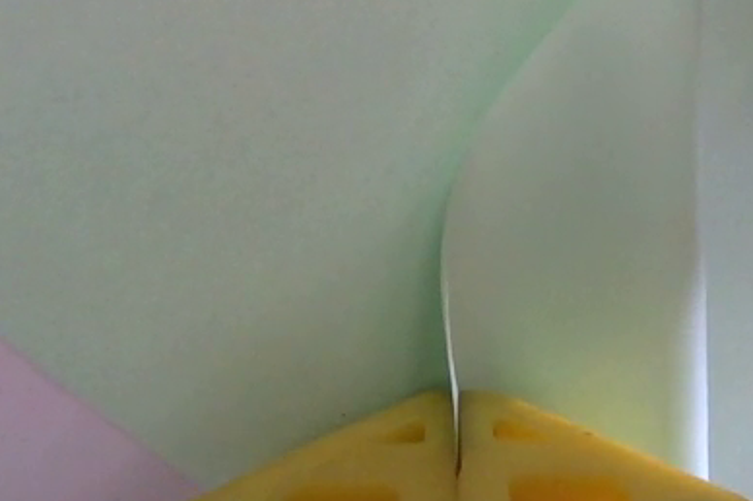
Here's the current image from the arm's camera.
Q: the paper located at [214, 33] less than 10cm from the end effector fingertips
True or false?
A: true
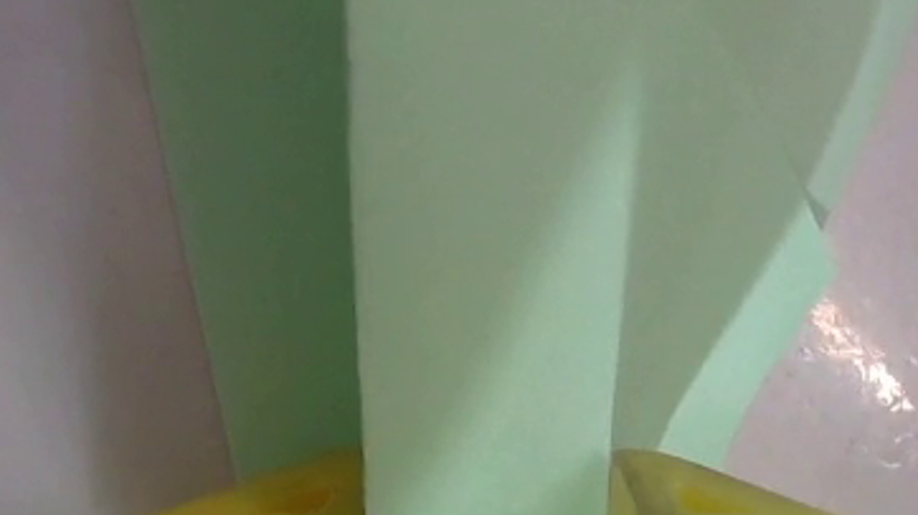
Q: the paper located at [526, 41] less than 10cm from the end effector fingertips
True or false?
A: true
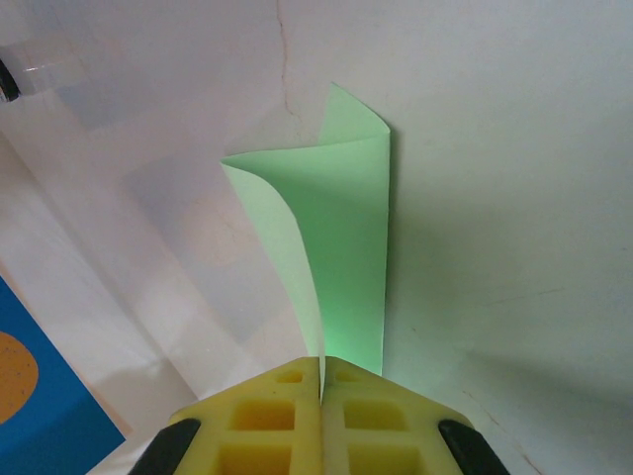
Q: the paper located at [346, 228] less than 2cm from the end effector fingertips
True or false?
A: false
